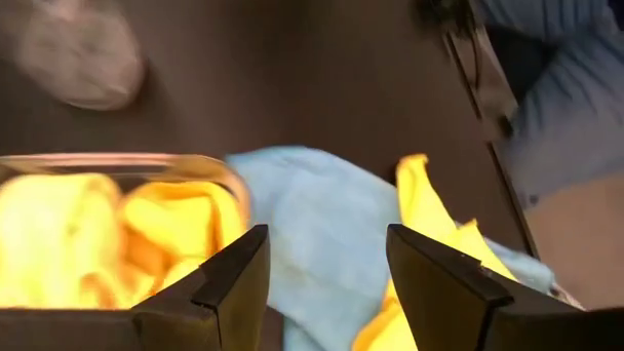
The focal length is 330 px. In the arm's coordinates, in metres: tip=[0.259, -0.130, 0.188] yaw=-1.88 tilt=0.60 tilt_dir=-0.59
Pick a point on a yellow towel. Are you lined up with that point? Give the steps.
Yellow towel: pixel (385, 345)
Spot straight below the gripper: (271, 256)
Gap right in the picture ≈ 0.089 m
Gap up in the picture ≈ -0.071 m
Picture right, in the arm's axes = (cos(yaw), sin(yaw)) = (cos(-1.88), sin(-1.88)) = (-0.304, -0.953)
Picture up, in the arm's axes = (-sin(yaw), cos(yaw)) = (0.953, -0.304)
Move = gap right * picture right + gap up * picture up = 0.089 * (-0.304, -0.953) + (-0.071) * (0.953, -0.304) = (-0.095, -0.063) m
New position = tip + move = (0.259, -0.130) + (-0.095, -0.063) = (0.164, -0.193) m
Length of the move = sqrt((-0.095)^2 + (-0.063)^2) = 0.114 m
Lined up (within 0.02 m)? 0.114 >= 0.02, so no
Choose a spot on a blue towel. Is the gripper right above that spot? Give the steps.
Blue towel: pixel (326, 205)
Spot straight below the gripper: (271, 256)
Gap right in the picture ≈ 0.047 m
Gap up in the picture ≈ 0.043 m
Picture right, in the arm's axes = (cos(yaw), sin(yaw)) = (cos(-1.88), sin(-1.88)) = (-0.304, -0.953)
Picture up, in the arm's axes = (-sin(yaw), cos(yaw)) = (0.953, -0.304)
Move = gap right * picture right + gap up * picture up = 0.047 * (-0.304, -0.953) + 0.043 * (0.953, -0.304) = (0.027, -0.058) m
New position = tip + move = (0.259, -0.130) + (0.027, -0.058) = (0.286, -0.188) m
Length of the move = sqrt(0.027^2 + (-0.058)^2) = 0.064 m
Lined up (within 0.02 m)? 0.064 >= 0.02, so no
